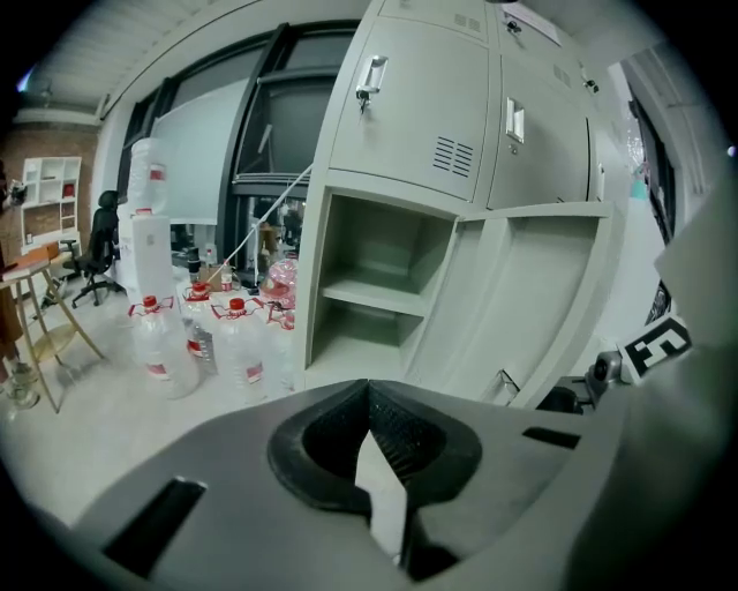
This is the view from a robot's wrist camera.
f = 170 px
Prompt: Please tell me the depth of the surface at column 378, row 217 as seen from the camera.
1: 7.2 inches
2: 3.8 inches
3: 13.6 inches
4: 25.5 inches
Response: 4

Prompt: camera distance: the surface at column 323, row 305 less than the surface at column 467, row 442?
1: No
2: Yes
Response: 1

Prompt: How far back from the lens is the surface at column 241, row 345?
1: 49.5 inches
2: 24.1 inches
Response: 2

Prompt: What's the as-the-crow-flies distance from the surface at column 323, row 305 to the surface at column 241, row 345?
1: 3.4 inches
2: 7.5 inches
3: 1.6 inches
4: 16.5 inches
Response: 4

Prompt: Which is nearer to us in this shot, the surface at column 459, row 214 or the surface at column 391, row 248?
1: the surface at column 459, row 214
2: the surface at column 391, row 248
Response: 1

